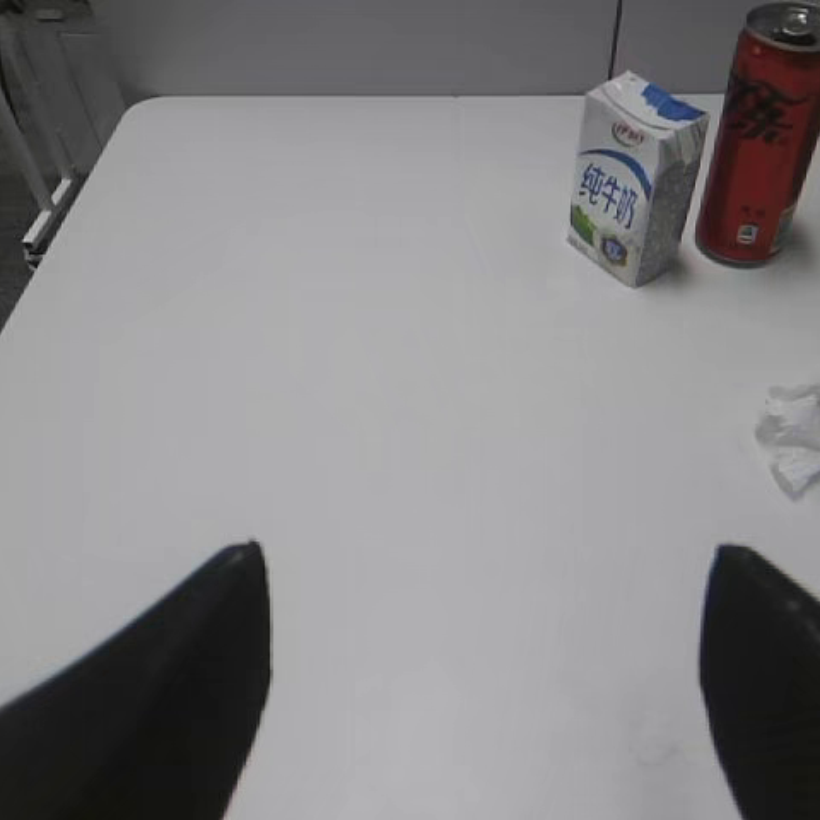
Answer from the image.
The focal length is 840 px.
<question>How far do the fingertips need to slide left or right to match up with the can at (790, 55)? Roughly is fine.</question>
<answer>Right by 16 cm.</answer>
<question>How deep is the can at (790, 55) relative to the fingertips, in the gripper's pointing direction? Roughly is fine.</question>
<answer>Approximately 36 cm.</answer>
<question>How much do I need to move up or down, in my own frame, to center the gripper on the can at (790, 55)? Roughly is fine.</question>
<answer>Up by 8 cm.</answer>
